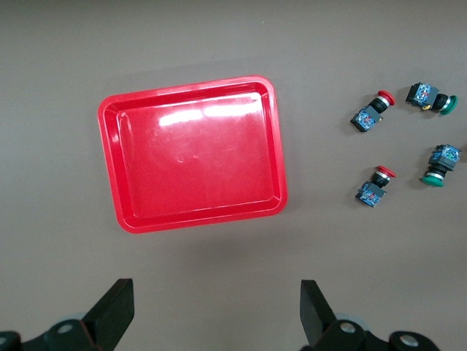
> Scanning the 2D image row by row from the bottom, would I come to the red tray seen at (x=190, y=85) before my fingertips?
no
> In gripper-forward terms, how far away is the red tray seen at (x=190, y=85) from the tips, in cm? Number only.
36.7
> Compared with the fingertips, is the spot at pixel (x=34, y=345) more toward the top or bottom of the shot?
bottom
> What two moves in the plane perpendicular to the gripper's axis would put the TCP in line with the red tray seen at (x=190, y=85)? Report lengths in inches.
left 2.9, then up 7.8
